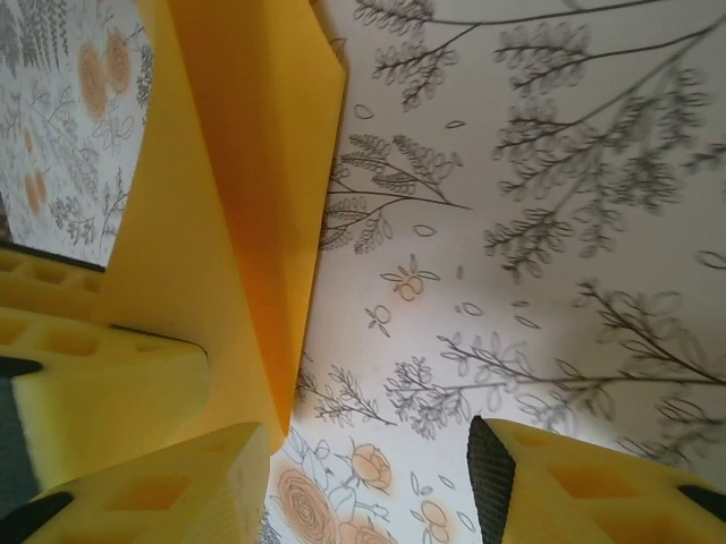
Work out how far the spot at (251, 376) is from the camera's viewpoint. Use inches.
5.3

In the actual world, the spot at (484, 290) is how far from the spot at (461, 159), in inches?
1.3

How far away from the viewer does the spot at (487, 178) sit, in inches?
4.0

Camera-to-spot at (85, 281) range, in inches?
4.5

